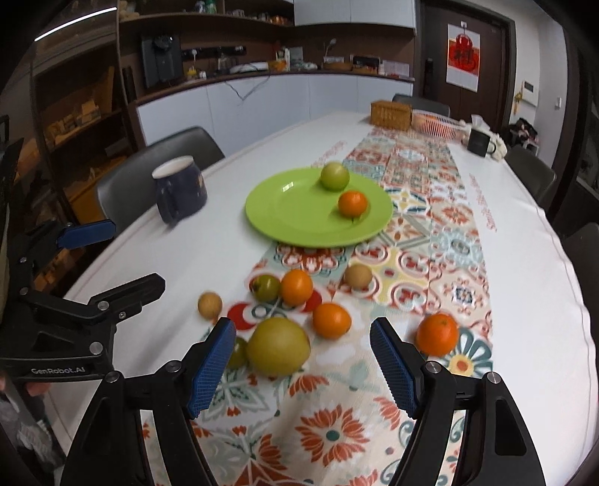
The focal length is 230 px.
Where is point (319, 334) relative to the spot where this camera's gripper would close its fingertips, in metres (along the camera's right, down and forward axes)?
(0.013, 0.031, 0.066)

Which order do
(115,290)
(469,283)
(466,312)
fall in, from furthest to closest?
1. (469,283)
2. (466,312)
3. (115,290)

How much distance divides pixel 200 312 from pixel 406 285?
0.729ft

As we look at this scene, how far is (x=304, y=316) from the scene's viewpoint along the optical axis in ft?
0.725

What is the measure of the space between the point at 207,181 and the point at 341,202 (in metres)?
0.311

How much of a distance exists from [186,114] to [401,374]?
1177 mm

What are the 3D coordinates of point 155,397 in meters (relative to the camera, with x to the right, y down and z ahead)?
(-0.049, 0.046, 0.054)

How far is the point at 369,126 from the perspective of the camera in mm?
773

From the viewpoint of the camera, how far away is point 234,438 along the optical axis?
13.8cm

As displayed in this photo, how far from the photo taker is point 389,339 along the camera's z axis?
94 millimetres

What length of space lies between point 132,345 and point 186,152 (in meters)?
0.491

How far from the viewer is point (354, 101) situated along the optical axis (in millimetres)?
1595

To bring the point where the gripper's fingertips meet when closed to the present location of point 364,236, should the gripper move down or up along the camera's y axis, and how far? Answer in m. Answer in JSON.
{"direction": "up", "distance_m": 0.062}

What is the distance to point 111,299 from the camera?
0.097 metres

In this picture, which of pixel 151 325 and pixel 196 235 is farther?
pixel 196 235

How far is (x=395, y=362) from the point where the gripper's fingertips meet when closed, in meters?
0.060

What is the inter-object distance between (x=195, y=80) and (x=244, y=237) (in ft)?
4.430

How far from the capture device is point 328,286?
246 millimetres

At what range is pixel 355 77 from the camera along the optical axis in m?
1.437

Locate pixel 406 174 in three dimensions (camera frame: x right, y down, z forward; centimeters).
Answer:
(22.6, -18.2, 44.5)

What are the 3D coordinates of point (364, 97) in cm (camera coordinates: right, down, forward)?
(50.8, -133.6, 153.9)

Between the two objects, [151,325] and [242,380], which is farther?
[151,325]

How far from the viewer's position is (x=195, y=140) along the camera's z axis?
0.516m

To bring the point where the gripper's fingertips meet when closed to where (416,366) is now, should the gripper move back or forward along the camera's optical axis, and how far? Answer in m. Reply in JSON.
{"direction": "back", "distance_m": 0.055}

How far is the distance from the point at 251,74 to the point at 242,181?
1123 millimetres

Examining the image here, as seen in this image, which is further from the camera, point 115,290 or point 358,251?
point 358,251

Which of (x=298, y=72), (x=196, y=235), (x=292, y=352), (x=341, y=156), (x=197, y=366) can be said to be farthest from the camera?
(x=298, y=72)
